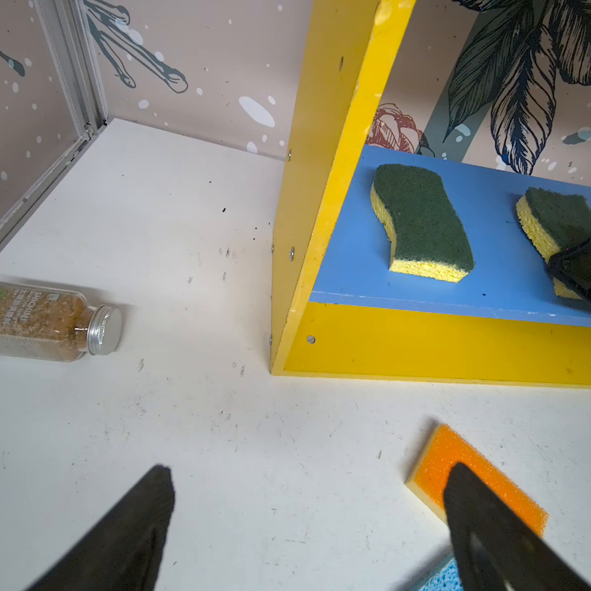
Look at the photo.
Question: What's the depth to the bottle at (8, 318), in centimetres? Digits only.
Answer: 27.7

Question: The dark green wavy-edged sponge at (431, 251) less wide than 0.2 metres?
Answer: Yes

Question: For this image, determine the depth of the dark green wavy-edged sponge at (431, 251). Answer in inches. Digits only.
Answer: 10.4

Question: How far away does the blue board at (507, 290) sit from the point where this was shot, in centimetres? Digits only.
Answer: 29.0

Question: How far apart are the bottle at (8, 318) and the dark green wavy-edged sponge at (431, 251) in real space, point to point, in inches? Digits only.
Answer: 13.9

